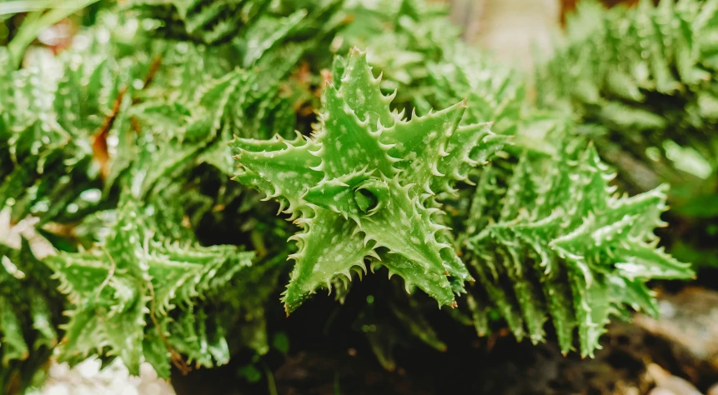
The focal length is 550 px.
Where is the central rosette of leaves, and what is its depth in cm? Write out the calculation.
Location: (369, 187)
Endpoints: (238, 139), (469, 277)
Apparent size = sqrt((469 - 238)^2 + (277 - 139)^2) = 269 px
Actual size: about 10.0 cm
Distance = focal length * actual size / apparent size = 550 * 10.0 / 269 = 20.4 cm
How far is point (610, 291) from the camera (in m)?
0.266
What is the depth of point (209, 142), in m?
0.277
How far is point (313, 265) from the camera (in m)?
0.201
